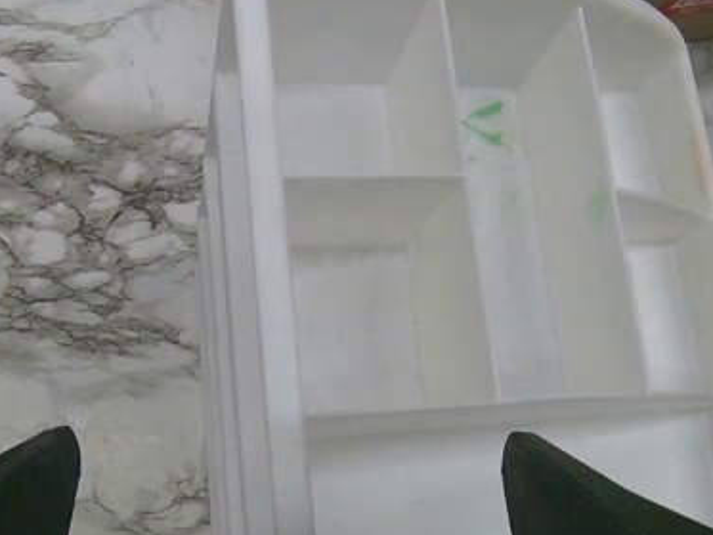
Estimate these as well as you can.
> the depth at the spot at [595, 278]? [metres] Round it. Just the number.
0.24
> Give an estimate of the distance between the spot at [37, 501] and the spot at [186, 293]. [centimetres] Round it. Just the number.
32
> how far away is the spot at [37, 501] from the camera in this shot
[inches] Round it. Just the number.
5
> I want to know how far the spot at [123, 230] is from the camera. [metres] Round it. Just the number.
0.44
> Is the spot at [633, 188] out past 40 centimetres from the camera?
No
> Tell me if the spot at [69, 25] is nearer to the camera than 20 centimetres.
No
